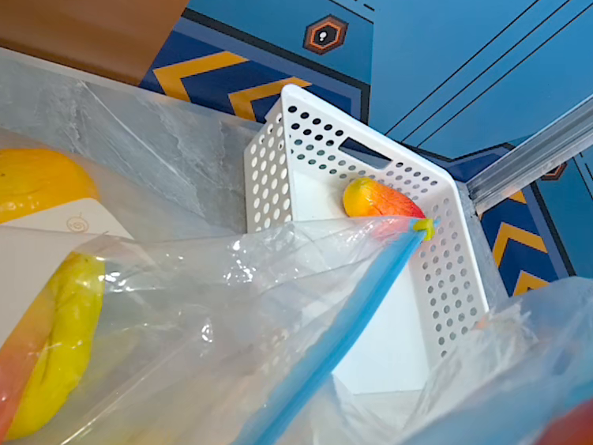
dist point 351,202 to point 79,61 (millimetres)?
It comes to 291 mm.
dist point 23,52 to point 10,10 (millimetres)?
It comes to 42 mm.
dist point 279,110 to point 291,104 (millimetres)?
It comes to 14 mm.
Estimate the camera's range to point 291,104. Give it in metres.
I'd say 0.505 m.
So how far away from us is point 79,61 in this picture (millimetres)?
Depth: 490 mm.
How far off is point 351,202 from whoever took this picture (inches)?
Looks like 22.9 in.
